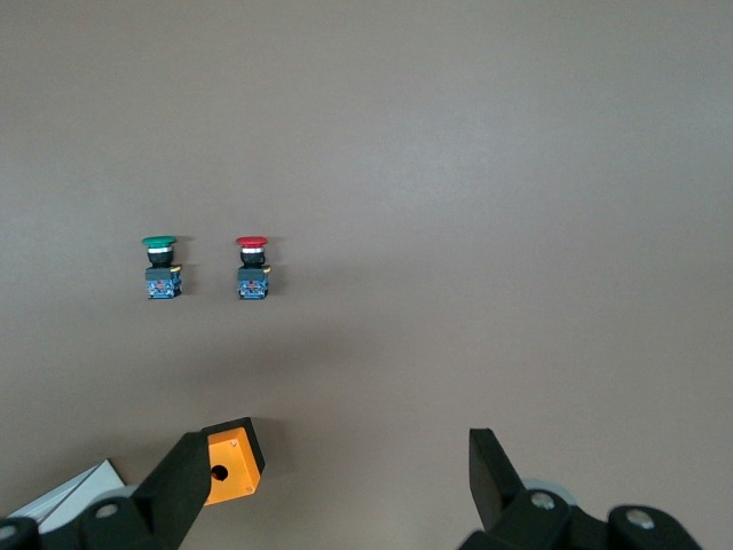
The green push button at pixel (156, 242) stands 1.1 in high.
